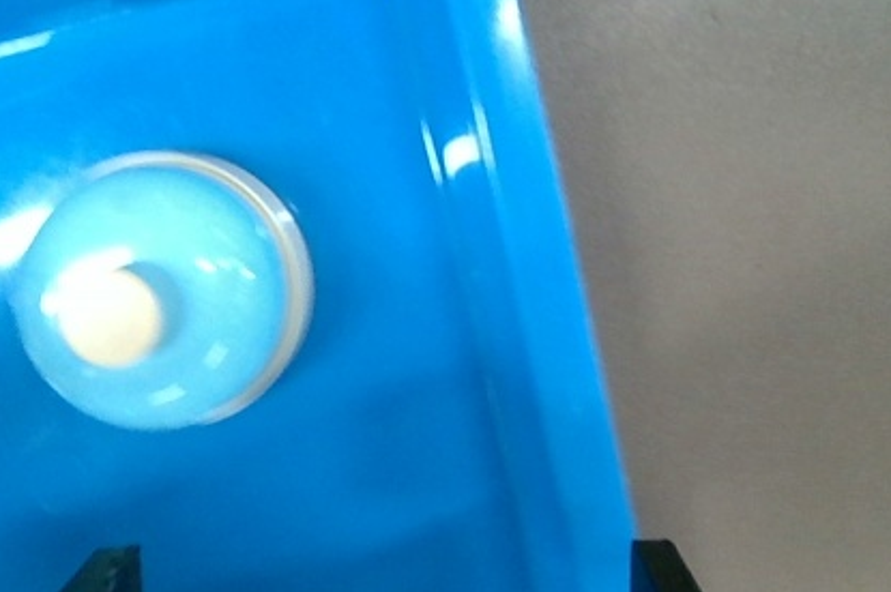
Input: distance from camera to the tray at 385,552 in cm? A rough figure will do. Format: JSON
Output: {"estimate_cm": 21}
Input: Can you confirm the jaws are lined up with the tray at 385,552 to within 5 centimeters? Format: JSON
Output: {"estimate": true}
